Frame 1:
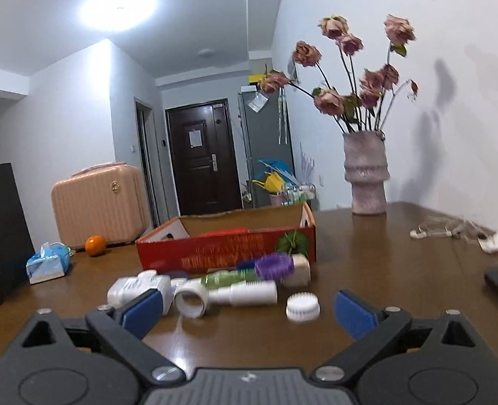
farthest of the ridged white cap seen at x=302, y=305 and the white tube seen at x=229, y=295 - The white tube
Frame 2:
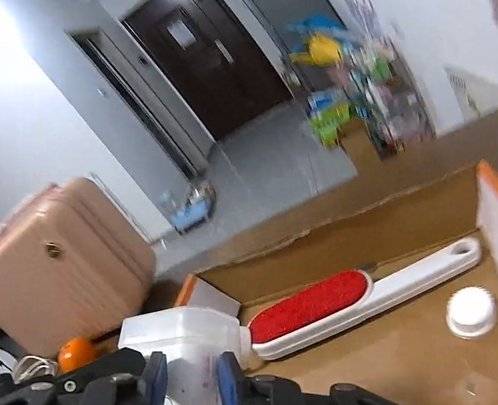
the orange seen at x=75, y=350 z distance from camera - 492 millimeters
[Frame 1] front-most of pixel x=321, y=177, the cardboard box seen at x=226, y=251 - The cardboard box seen at x=226, y=251
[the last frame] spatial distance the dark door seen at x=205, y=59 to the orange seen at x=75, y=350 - 4546 millimeters
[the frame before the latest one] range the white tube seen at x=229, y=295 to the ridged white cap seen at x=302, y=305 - 103 millimeters
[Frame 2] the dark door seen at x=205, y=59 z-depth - 4527 millimeters
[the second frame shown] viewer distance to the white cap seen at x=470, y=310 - 240 millimeters
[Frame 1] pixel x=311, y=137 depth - 2310 millimeters
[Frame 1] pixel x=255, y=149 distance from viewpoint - 3370 millimeters
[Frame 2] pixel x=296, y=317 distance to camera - 327 millimeters
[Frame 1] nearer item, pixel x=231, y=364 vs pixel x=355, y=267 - Pixel x=231, y=364
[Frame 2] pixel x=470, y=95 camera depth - 1120 millimeters
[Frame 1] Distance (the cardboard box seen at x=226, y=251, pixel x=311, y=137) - 2028 millimeters
